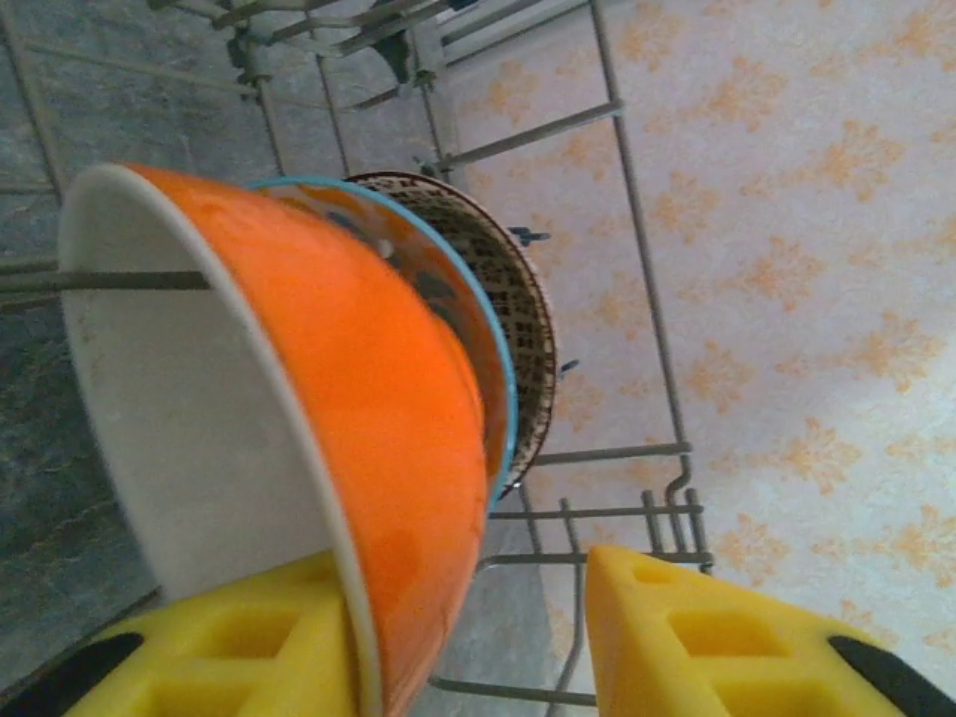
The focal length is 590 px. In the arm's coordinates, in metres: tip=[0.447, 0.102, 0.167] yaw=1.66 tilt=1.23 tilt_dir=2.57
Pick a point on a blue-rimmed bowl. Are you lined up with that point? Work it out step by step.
Blue-rimmed bowl: at (501, 380)
Going straight down, the gripper lands at: (24, 578)
Error right in the picture ≈ 0.033 m
Error up in the picture ≈ 0.045 m
Picture right, in the arm's axes = (cos(yaw), sin(yaw)) = (cos(1.66), sin(1.66)) = (-0.089, 0.996)
Picture up, in the arm's axes = (-sin(yaw), cos(yaw)) = (-0.996, -0.089)
Move = error right × picture right + error up × picture up = 0.033 × (-0.089, 0.996) + 0.045 × (-0.996, -0.089) = (-0.048, 0.029) m
New position = tip + move = (0.447, 0.102) + (-0.048, 0.029) = (0.399, 0.131) m
Distance to move = √((-0.048)² + 0.029²) = 0.056 m
Lined up (within 0.02 m)? 0.056 ≥ 0.02, so no
